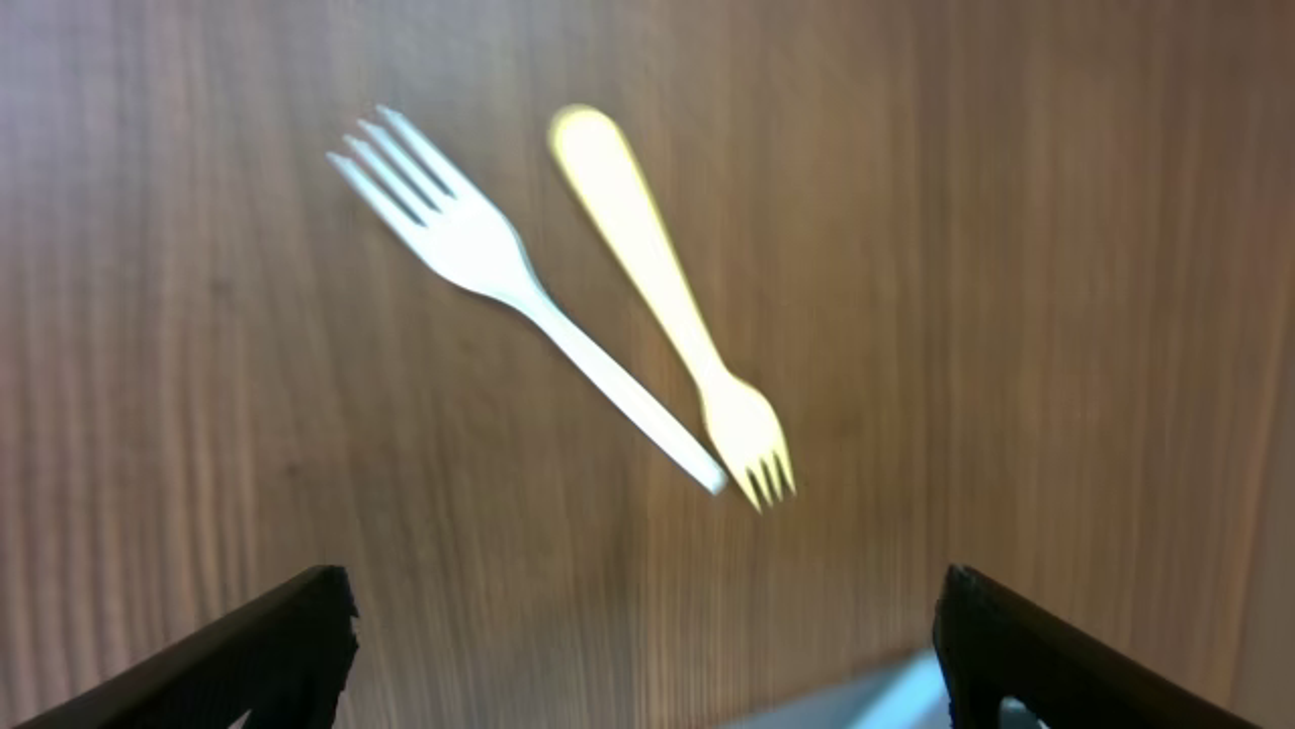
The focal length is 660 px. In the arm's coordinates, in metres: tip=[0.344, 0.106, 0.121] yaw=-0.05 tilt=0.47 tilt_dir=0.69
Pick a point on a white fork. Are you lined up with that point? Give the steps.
White fork: at (452, 225)
Going straight down, the gripper lands at: (501, 408)
Gap right in the image ≈ -0.015 m
Gap up in the image ≈ 0.059 m
Image right, in the arm's axes = (cos(yaw), sin(yaw)) = (cos(-0.05), sin(-0.05)) = (0.999, -0.050)
Image up, in the arm's axes = (-sin(yaw), cos(yaw)) = (0.050, 0.999)
Move = gap right * image right + gap up * image up = -0.015 * (0.999, -0.050) + 0.059 * (0.050, 0.999) = (-0.012, 0.060) m
New position = tip + move = (0.344, 0.106) + (-0.012, 0.060) = (0.332, 0.166) m
Length of the move = sqrt((-0.012)^2 + 0.060^2) = 0.061 m
Lined up (within 0.02 m)? 0.061 >= 0.02, so no
